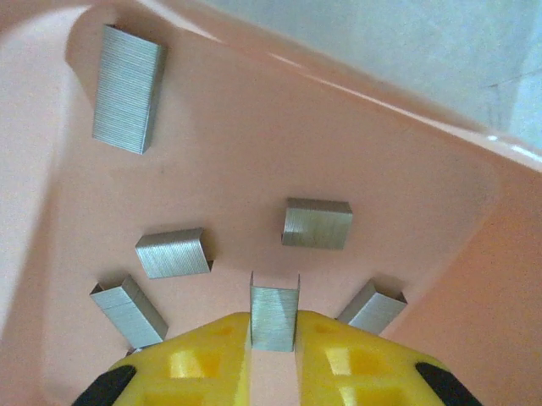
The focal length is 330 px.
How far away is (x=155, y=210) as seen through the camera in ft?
0.310

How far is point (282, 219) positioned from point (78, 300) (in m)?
0.077

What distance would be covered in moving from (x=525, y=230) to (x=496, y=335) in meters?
0.027

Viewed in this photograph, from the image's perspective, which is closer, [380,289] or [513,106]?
[513,106]

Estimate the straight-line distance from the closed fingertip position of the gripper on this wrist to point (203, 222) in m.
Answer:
0.036

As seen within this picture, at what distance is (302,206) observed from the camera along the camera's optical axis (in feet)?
0.291

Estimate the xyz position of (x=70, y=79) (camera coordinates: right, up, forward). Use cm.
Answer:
(-4.6, 2.9, 7.8)

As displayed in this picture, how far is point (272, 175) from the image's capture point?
8.9cm

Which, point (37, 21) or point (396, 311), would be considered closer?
point (37, 21)

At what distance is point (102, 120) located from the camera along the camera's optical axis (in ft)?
0.254

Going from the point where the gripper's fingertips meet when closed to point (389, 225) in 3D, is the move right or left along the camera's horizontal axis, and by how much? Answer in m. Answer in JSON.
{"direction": "right", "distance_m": 0.034}

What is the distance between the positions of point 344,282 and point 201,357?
0.053 metres

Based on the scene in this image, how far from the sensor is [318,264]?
10.3 cm

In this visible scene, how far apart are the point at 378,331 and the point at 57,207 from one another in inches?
4.23

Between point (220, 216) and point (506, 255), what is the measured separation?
0.076m

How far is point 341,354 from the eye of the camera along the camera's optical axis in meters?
0.071

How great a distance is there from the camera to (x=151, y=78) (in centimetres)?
7.2

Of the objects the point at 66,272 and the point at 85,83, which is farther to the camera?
the point at 66,272

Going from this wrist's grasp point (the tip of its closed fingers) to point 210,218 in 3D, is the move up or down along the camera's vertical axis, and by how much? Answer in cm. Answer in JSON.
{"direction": "up", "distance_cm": 3.1}

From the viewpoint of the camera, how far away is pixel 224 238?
0.099 metres

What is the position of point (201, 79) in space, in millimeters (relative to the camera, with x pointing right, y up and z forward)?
(-15, 29, 77)

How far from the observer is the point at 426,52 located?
0.074 m

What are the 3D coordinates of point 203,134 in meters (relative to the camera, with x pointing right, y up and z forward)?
(-0.016, 0.018, 0.083)

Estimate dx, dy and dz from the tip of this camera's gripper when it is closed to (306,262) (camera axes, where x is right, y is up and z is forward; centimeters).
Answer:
(1.1, 1.7, 1.0)

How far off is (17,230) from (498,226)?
0.425 feet
